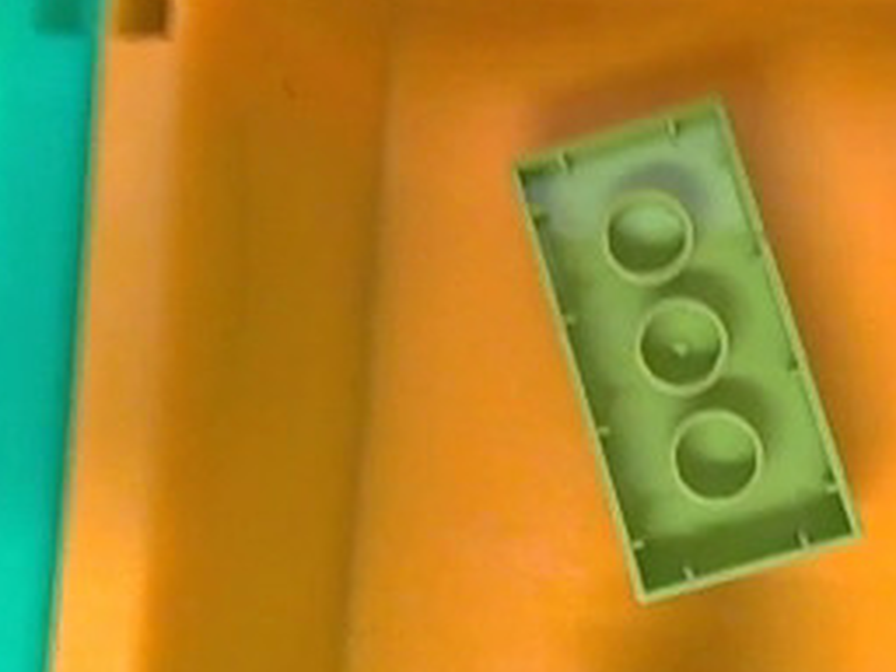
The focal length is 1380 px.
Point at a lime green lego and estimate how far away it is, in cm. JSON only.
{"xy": [712, 439], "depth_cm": 19.1}
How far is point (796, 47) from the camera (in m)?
0.204
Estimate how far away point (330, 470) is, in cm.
19.4
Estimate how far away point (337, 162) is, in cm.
19.0
